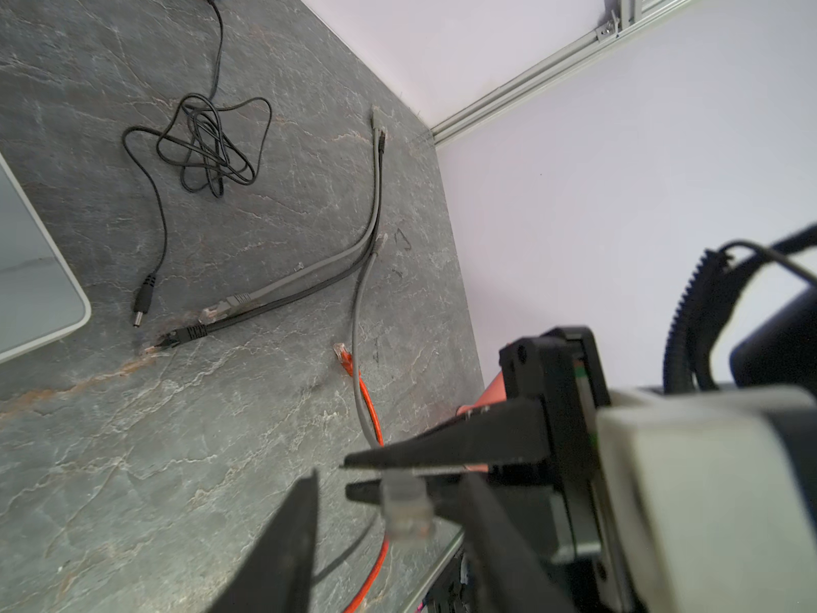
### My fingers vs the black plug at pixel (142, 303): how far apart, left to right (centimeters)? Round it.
left by 15

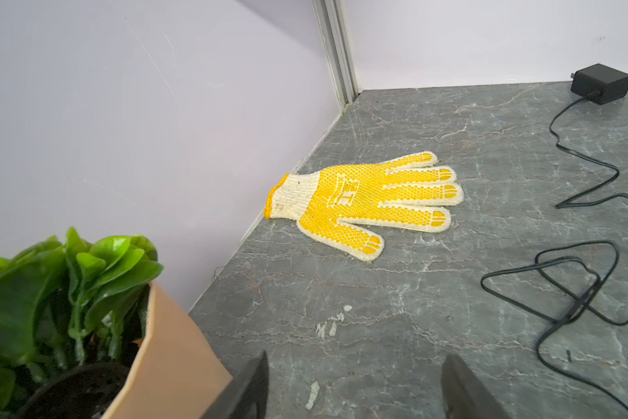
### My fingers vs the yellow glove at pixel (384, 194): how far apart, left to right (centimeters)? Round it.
right by 5

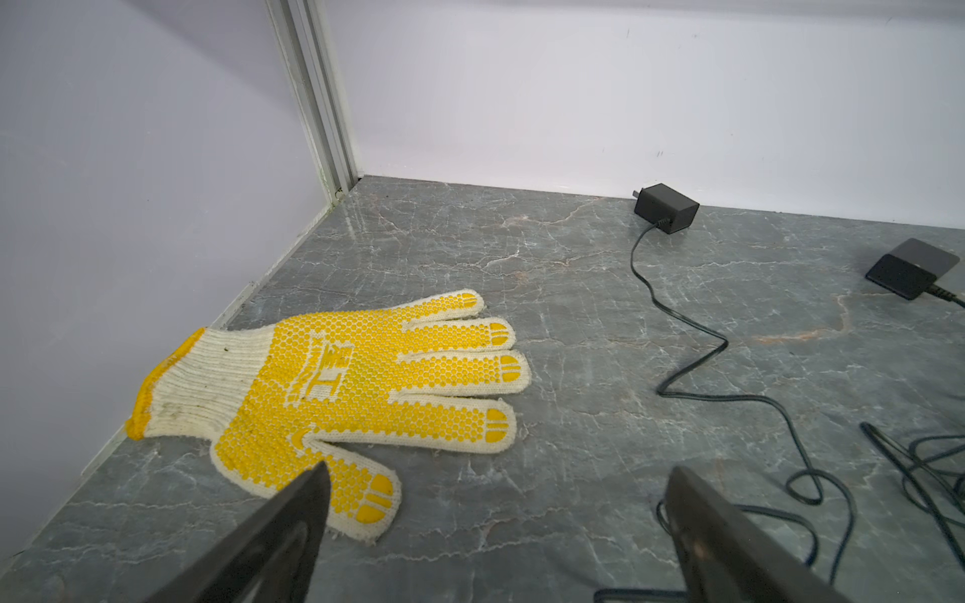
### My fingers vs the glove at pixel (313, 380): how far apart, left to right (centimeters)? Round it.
left by 11

